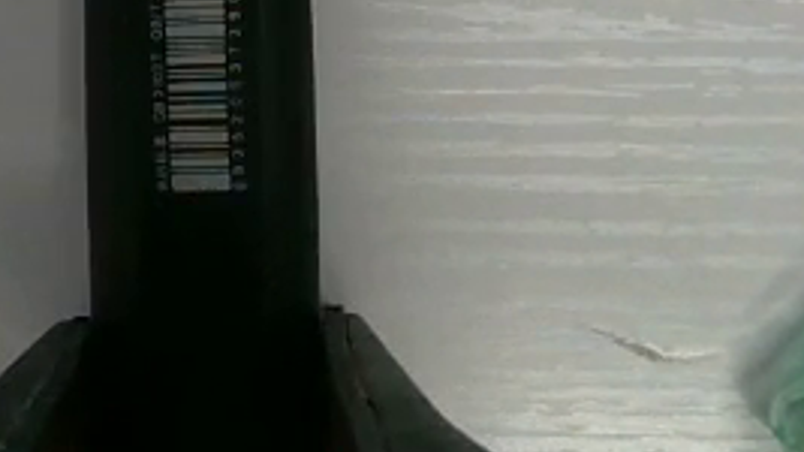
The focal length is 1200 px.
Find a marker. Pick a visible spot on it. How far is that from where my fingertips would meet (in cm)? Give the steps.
Where the fingertips would meet: at (210, 344), depth ≈ 14.9 cm
Marker: at (203, 209), depth ≈ 13.2 cm
Ahead = object depth - fingertip depth = 13.2 - 14.9 = -1.7 cm
Right of the fingertips ≈ 0.0 cm
Down from the fingertips ≈ -1.7 cm
Total distance = √(ahead² + right² + down²) = √((-1.7)² + 0.0² + (-1.7)²) = 2.4 cm
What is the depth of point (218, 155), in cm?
13.1
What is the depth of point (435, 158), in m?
0.145
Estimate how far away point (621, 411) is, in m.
0.154
